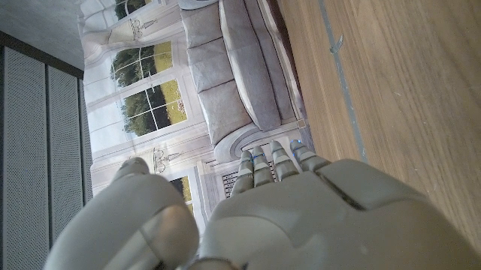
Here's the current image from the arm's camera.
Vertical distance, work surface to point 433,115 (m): 0.00
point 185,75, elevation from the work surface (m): 0.39
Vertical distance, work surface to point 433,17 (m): 0.00
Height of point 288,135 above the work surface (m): 0.07
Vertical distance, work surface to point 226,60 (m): 0.23
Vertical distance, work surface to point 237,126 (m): 0.23
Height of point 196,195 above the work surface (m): 0.41
